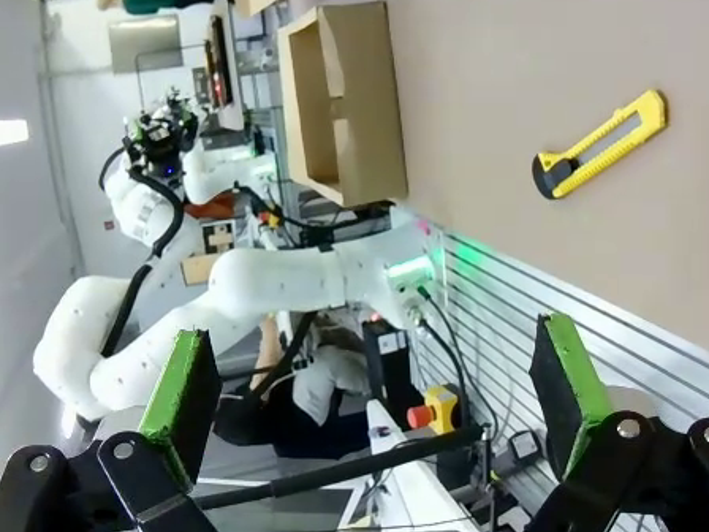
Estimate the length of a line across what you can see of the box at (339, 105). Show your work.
Real size ≈ 23.7 cm
Edge pixels: (329, 7), (351, 205)
Size in the image = √((351 - 329)² + (205 - 7)²) = 199 px
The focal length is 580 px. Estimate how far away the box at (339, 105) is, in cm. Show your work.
Depth = focal length × real size / size in the image = 580 × 23.7 / 199 = 69.1 cm
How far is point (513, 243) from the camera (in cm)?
49.2
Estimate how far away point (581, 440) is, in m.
0.09
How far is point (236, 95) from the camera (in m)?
2.63
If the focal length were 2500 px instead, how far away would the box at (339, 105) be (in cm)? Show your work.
Depth = focal length × real size / size in the image = 2500 × 23.7 / 199 = 297.7 cm
